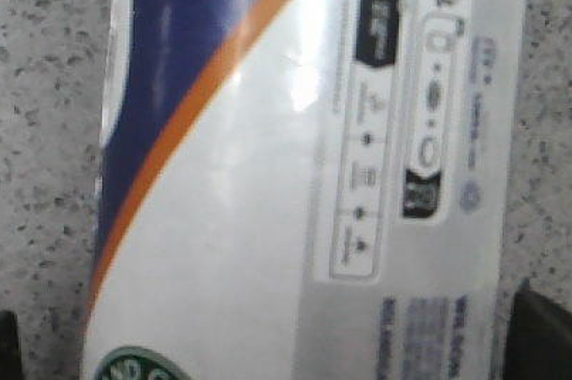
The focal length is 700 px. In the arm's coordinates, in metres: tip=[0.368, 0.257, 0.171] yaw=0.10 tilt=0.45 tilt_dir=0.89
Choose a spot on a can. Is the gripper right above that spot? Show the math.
Can: pixel (318, 4)
Going straight down, the gripper lands at: (270, 353)
Gap right in the image ≈ 0.000 m
Gap up in the image ≈ 0.054 m
Image right, in the arm's axes = (cos(yaw), sin(yaw)) = (cos(0.10), sin(0.10)) = (0.995, 0.100)
Image up, in the arm's axes = (-sin(yaw), cos(yaw)) = (-0.100, 0.995)
Move = gap right * image right + gap up * image up = 0.000 * (0.995, 0.100) + 0.054 * (-0.100, 0.995) = (-0.005, 0.054) m
New position = tip + move = (0.368, 0.257) + (-0.005, 0.054) = (0.363, 0.311) m
Length of the move = sqrt((-0.005)^2 + 0.054^2) = 0.054 m
Lined up (within 0.02 m)? 0.054 >= 0.02, so no
